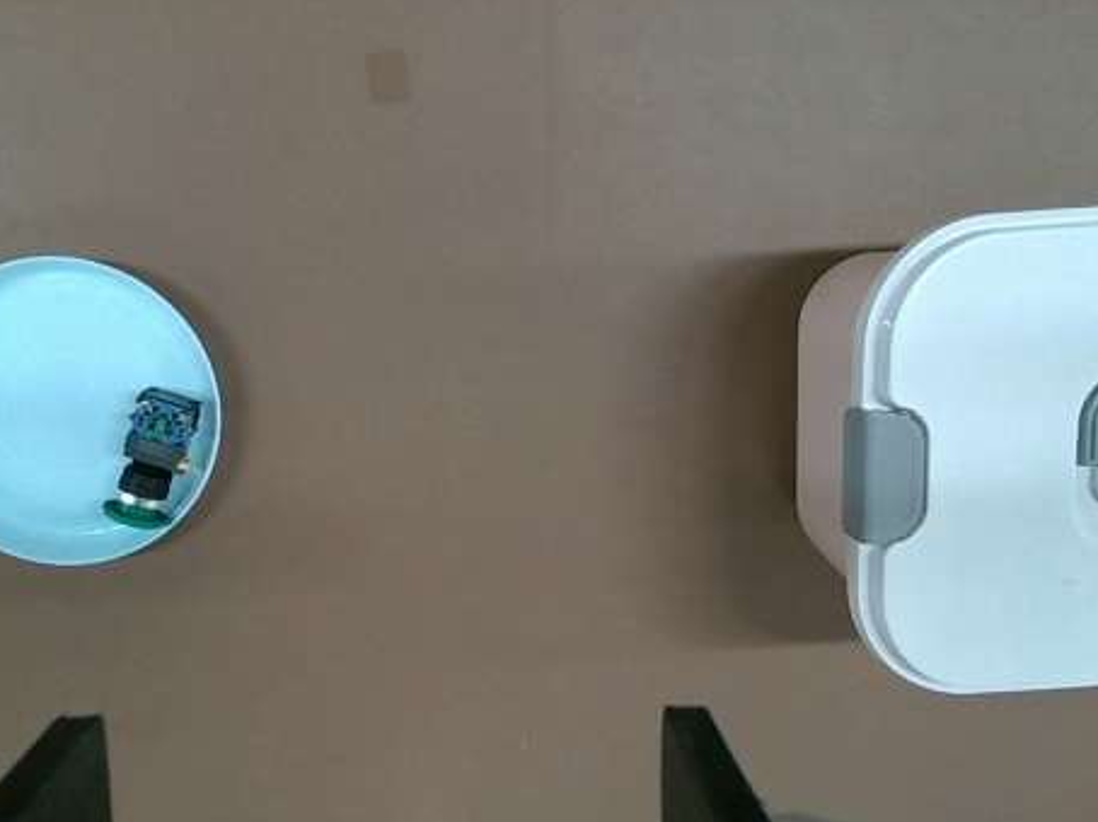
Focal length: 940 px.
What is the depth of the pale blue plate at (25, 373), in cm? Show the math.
Physical span ~ 18.5 cm
Opposite edges: (59, 257), (59, 564)
Apparent span = 564 - 257 = 307 px
Depth = focal length * physical span / apparent span = 940 * 18.5 / 307 = 56.6 cm
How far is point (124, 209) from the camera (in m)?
0.551
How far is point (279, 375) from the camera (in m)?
0.571
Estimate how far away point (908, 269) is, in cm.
42.5
